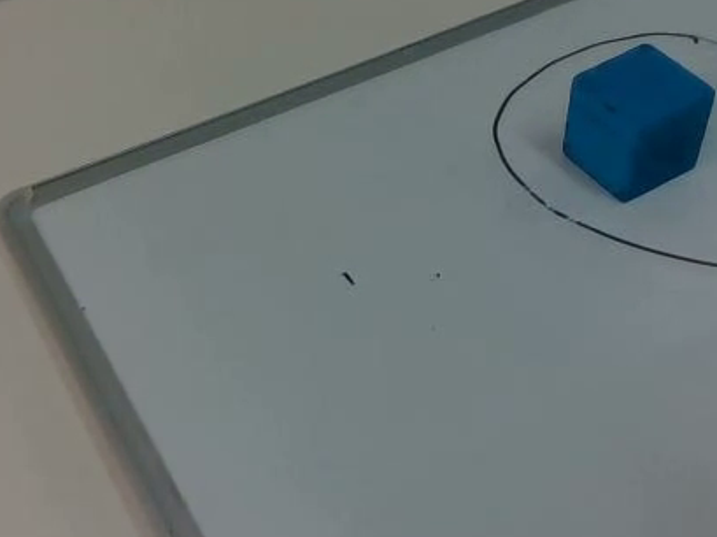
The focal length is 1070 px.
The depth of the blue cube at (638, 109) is fifty-two centimetres.
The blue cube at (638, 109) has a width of eight centimetres.
